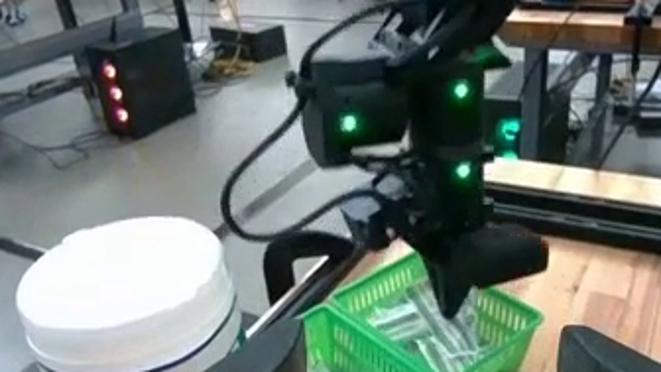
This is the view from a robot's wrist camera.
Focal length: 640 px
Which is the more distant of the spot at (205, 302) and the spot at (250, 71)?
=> the spot at (250, 71)
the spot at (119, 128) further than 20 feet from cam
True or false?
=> false
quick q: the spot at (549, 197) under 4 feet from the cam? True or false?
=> true
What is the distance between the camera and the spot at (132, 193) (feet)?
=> 9.9 feet
